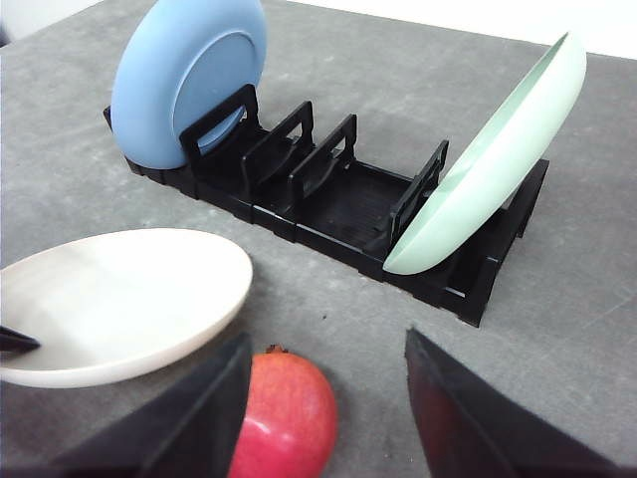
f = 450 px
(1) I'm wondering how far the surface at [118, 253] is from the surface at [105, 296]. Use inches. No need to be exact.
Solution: 2
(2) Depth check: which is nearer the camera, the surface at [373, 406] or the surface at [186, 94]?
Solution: surface at [373, 406]
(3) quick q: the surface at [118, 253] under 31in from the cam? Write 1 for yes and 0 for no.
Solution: 1
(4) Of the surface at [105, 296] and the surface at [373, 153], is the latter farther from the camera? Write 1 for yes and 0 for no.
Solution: 1
